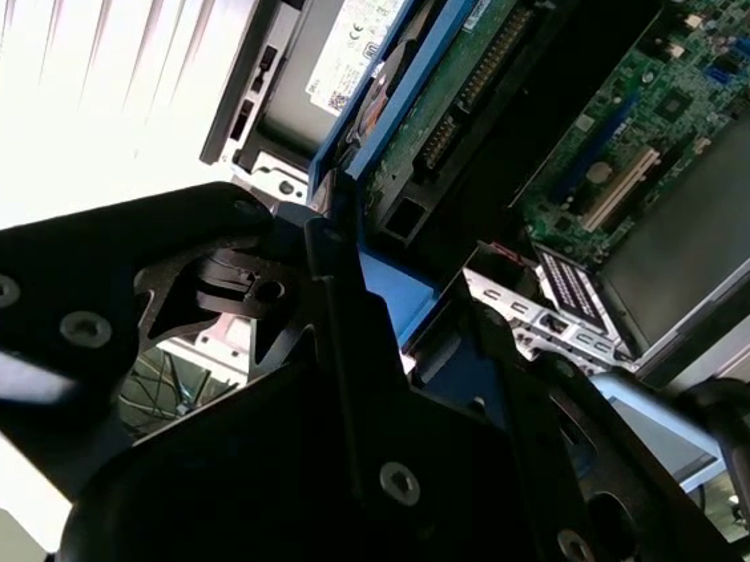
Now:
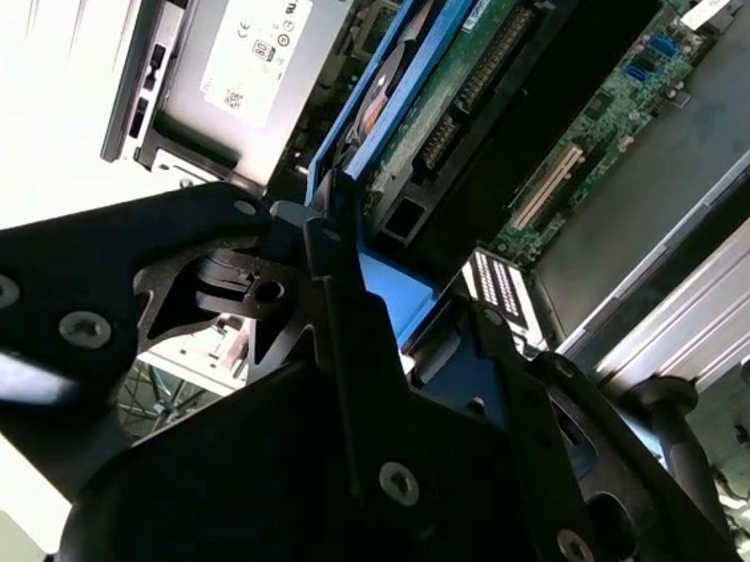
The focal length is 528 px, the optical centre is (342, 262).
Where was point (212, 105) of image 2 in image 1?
[317, 107]
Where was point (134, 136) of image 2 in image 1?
[236, 138]
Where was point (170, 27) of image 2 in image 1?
[284, 28]
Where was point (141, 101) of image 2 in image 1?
[246, 103]
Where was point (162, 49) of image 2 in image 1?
[274, 51]
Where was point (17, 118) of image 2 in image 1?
[81, 119]
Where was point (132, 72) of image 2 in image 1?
[241, 74]
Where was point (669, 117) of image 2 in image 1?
[749, 120]
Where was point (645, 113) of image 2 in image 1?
[724, 115]
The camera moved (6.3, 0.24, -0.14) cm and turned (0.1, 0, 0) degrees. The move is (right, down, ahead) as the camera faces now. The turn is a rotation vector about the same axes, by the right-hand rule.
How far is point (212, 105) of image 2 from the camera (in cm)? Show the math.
Same point in image 1: (317, 107)
Lens distortion: small
With the camera's turn undone = (317, 107) rotated by (-0.1, 0, 0) degrees = (317, 108)
Shift in x = 317 - 212 = 105 px
Pixels from centre = 317 - 342 = -25 px
Depth = (focal length × move right - pixels from centre × move ahead) / shift = (528 × 6.3 - (-25) × (-0.14)) / 105 = (3326.4 - 3.5) / 105 = 3322.9 / 105 = 31.6 cm
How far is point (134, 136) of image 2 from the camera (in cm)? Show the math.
Same point in image 1: (236, 138)
Lens distortion: small
With the camera's turn undone = (236, 138) rotated by (-0.1, 0, 0) degrees = (236, 139)
Shift in x = 236 - 134 = 102 px
Pixels from centre = 236 - 342 = -106 px
Depth = (focal length × move right - pixels from centre × move ahead) / shift = (528 × 6.3 - (-106) × (-0.14)) / 102 = (3326.4 - 14.84) / 102 = 3311.56 / 102 = 32.5 cm
